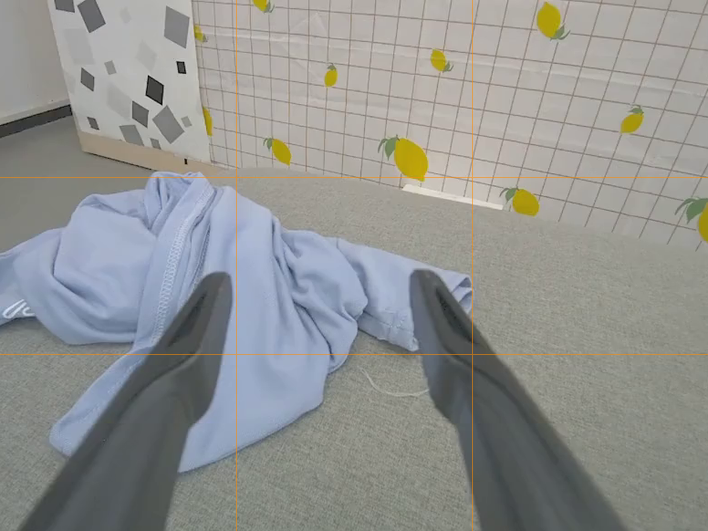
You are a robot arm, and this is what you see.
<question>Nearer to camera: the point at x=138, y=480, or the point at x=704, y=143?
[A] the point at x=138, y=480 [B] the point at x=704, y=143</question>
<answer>[A] the point at x=138, y=480</answer>
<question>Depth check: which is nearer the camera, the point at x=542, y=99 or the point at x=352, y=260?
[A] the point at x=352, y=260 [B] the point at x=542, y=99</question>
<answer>[A] the point at x=352, y=260</answer>
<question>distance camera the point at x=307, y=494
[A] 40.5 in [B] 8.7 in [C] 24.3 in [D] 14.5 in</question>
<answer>[B] 8.7 in</answer>
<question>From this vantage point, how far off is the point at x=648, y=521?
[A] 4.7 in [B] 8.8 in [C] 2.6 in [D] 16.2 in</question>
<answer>[B] 8.8 in</answer>
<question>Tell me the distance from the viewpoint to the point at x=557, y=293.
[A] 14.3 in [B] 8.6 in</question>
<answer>[A] 14.3 in</answer>
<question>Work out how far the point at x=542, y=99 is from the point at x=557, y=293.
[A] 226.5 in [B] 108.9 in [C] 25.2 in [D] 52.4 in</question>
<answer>[C] 25.2 in</answer>
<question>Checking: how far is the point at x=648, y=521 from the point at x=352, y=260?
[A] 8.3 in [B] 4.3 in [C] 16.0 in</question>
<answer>[A] 8.3 in</answer>
